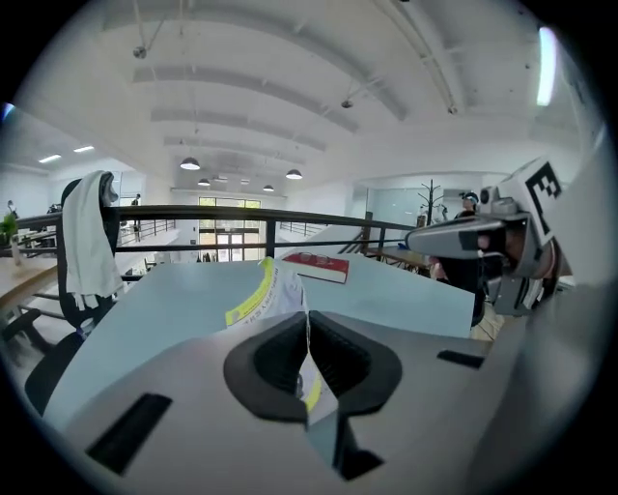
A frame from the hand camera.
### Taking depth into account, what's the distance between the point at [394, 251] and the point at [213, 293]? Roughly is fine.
1.6 meters.

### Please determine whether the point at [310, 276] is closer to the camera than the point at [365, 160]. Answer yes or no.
Yes.

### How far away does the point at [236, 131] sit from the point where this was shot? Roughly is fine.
3.5 meters.

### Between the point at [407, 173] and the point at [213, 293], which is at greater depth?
The point at [407, 173].

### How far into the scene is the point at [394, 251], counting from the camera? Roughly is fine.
1.4 meters.

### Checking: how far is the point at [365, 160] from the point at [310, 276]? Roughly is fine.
4.3 meters.

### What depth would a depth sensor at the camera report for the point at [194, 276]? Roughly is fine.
0.5 meters.

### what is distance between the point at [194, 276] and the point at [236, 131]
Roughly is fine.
5.0 meters.

